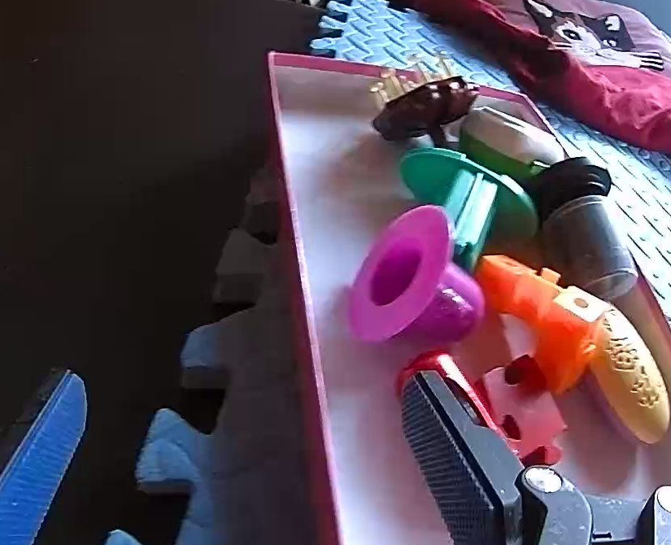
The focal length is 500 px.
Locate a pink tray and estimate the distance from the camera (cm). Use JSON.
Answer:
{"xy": [311, 323], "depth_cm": 16.2}

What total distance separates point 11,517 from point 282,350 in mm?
130

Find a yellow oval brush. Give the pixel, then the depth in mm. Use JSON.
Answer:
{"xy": [632, 378], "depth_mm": 191}

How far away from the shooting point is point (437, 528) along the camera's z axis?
15.9 cm

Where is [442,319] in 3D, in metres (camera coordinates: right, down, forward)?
(0.039, 0.017, 0.181)

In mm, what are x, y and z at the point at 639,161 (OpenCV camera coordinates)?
(298, -97, 408)

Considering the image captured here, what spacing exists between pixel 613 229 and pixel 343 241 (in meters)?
0.140

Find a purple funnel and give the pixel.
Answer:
(409, 277)

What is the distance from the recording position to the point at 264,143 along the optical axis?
11.15 inches

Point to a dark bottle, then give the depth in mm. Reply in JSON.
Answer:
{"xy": [586, 232], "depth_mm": 227}

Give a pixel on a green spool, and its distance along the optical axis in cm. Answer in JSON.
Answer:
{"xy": [469, 189], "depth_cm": 22.4}

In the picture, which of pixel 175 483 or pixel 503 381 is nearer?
pixel 175 483

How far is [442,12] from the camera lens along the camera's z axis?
1.553 ft

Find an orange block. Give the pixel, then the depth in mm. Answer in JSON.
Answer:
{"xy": [546, 313], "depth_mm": 195}

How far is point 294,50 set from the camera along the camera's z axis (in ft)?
1.215

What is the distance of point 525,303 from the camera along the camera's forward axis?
20.2 cm

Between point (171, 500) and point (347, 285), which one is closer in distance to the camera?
point (171, 500)

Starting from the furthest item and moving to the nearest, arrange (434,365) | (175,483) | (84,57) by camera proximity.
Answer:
1. (84,57)
2. (434,365)
3. (175,483)

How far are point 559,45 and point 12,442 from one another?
34.64 inches

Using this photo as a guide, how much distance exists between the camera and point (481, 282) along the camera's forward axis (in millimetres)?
218

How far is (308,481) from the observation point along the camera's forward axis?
16.0cm

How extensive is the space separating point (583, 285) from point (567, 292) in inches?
1.31

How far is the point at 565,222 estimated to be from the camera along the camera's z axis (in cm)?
23.4
